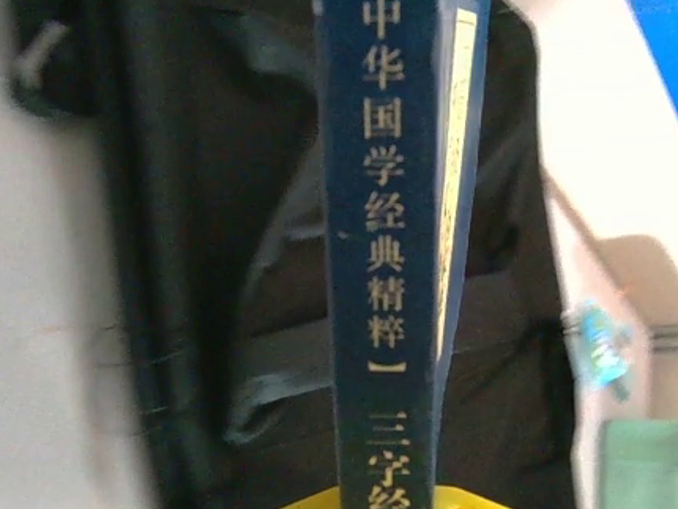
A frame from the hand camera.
1. Given 0.12 m, is pixel (x=149, y=24) nearer the camera than that?
no
2. From the camera, how far is pixel (x=612, y=180) in meters? No need to be exact.
0.64 m
3. Camera-to-pixel (x=610, y=237) range in meters? No need to be exact.
0.72 m
4. What's the 3D distance pixel (x=610, y=237) to pixel (x=612, y=180) in meters? No need to be exact.
0.11 m
5. Distance of pixel (x=18, y=59) from the lens in meters? No need to be exact.
0.24 m
6. In this image, which is closer: pixel (x=481, y=252) or pixel (x=557, y=304)?
pixel (x=481, y=252)
7. Pixel (x=538, y=153): more than 0.6 m from the lens or not?
no
